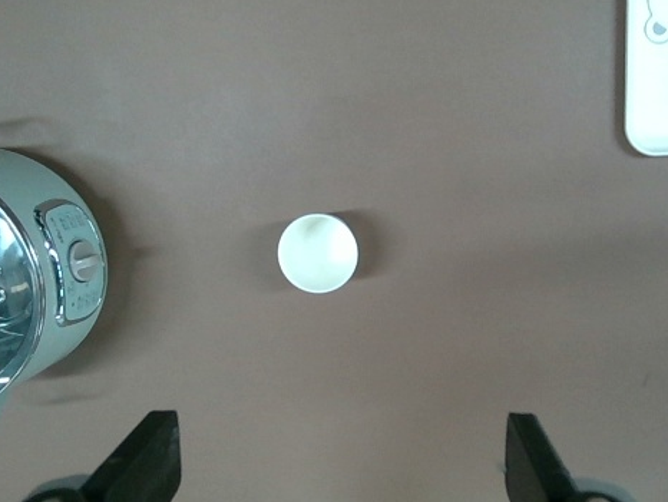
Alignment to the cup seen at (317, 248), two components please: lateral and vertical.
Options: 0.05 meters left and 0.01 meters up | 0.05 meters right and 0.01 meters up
0.05 meters left and 0.01 meters up
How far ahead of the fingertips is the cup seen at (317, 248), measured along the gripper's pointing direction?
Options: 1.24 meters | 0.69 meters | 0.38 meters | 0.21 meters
0.38 meters
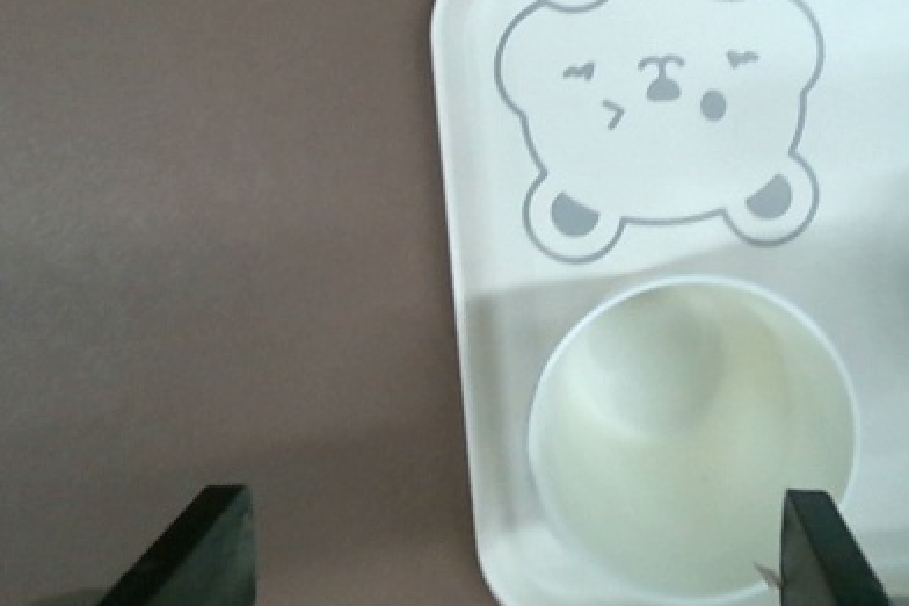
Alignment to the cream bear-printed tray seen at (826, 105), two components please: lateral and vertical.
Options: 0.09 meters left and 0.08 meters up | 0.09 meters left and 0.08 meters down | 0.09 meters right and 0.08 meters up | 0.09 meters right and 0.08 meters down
0.09 meters right and 0.08 meters up
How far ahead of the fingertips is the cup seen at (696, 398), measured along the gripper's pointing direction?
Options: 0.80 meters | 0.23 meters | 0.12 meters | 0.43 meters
0.12 meters
